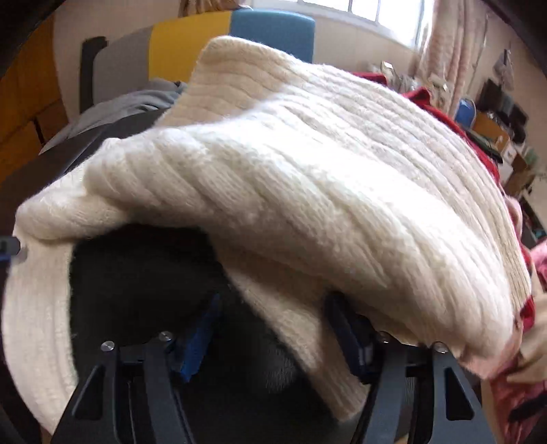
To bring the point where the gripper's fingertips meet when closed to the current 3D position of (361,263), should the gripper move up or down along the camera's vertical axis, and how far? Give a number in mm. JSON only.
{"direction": "up", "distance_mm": 25}

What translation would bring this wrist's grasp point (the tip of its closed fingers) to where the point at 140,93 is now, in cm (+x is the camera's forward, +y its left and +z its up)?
(38.4, 49.2, 56.0)

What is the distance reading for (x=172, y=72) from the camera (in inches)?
22.92

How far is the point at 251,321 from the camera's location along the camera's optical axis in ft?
0.343

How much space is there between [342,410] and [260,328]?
2.47 inches

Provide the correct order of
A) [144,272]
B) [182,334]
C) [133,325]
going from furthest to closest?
[144,272]
[133,325]
[182,334]

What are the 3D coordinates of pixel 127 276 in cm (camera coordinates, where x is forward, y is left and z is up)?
(11.3, 9.7, -2.7)

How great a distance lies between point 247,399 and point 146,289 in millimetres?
86

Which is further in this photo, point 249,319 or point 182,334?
point 249,319

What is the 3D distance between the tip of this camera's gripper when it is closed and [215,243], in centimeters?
5.0

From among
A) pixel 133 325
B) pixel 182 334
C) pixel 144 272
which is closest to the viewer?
pixel 182 334

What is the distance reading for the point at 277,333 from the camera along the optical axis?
0.100 metres

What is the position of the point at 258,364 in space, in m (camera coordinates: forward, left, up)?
(0.090, 0.008, -0.064)

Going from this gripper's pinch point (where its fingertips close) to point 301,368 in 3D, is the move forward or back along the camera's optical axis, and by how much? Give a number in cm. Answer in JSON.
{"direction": "back", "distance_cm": 4.0}

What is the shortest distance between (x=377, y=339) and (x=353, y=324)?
0.047 ft

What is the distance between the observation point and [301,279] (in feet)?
0.356

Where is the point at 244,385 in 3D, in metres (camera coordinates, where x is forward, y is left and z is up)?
(0.083, 0.014, -0.073)

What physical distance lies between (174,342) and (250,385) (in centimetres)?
4.4

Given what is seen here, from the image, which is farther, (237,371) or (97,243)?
(97,243)

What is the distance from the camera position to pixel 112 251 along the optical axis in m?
0.123

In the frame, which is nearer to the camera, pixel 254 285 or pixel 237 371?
pixel 237 371

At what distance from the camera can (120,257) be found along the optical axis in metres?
0.121

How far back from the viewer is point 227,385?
0.082 meters

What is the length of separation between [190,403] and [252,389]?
0.034 m

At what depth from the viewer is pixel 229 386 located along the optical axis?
8.2cm

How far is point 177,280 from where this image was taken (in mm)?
116
